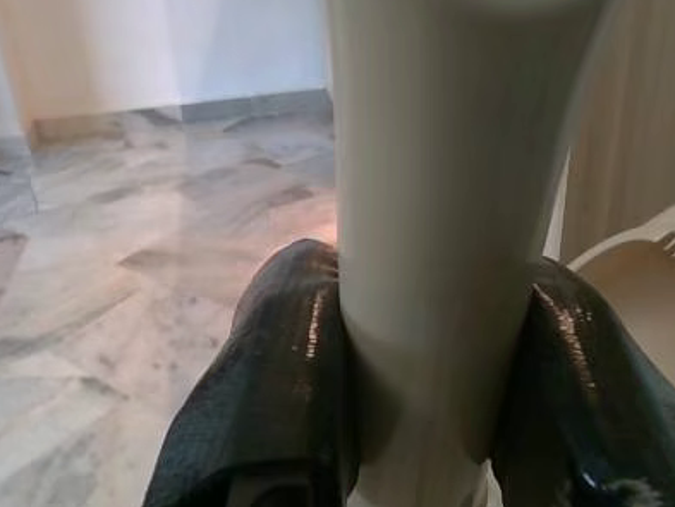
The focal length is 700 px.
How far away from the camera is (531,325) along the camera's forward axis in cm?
7.5

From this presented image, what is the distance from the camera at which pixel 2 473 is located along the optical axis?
110.3cm

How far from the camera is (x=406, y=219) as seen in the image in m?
0.06

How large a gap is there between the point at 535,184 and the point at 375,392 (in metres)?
0.03

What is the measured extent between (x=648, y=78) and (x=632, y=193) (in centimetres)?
13.8

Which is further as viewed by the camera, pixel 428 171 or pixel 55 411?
pixel 55 411

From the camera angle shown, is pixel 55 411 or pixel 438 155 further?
pixel 55 411

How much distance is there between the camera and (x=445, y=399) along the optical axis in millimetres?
75

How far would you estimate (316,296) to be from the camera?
7.6 cm

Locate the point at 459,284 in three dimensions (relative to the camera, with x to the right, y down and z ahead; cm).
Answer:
(1.1, 0.3, 6.5)

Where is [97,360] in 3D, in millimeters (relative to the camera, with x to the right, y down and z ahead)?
(-451, 199, 1334)

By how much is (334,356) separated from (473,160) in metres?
0.03

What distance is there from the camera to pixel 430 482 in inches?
3.41

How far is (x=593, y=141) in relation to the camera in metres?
0.78

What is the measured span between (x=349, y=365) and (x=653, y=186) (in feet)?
2.75

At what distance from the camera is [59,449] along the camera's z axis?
1.14 m

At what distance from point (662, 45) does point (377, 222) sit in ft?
2.62

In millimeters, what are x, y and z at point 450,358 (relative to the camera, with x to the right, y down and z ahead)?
(11, 11, 71)

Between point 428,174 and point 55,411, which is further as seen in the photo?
point 55,411

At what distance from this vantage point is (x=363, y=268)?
0.224 feet

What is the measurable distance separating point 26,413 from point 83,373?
0.387ft
